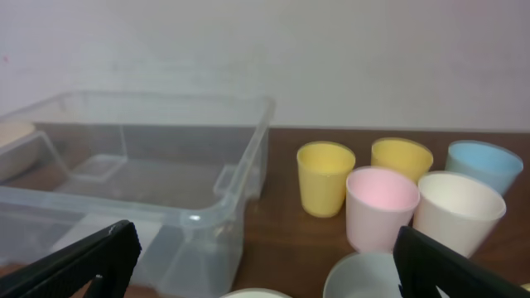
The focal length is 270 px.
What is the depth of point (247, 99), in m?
0.41
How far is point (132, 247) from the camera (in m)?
0.09
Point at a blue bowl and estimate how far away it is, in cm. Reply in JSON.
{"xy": [479, 160], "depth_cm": 36.0}
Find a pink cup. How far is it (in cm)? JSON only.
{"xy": [383, 193], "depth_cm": 33.3}
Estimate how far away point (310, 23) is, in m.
0.50
